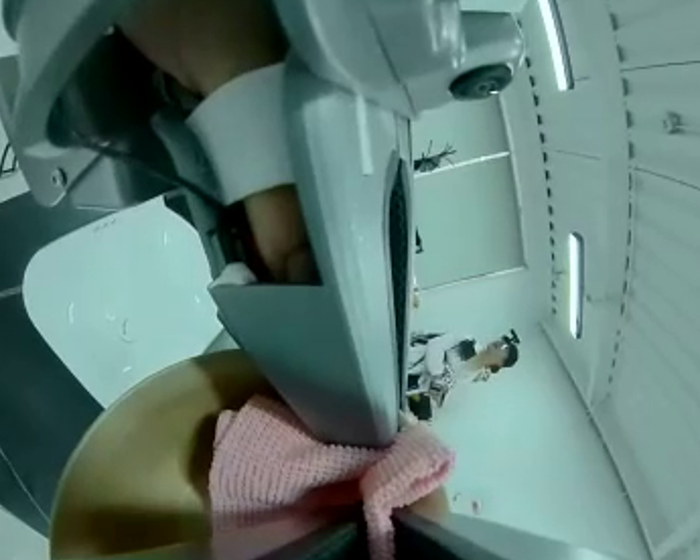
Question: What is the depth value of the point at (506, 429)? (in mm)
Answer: 3111 mm

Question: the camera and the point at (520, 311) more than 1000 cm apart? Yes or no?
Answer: no

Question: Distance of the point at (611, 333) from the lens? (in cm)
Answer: 234.2 cm

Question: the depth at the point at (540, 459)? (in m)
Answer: 2.605 m

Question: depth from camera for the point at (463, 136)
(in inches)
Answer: 150.3 in

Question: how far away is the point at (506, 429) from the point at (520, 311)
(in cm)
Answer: 194.9 cm

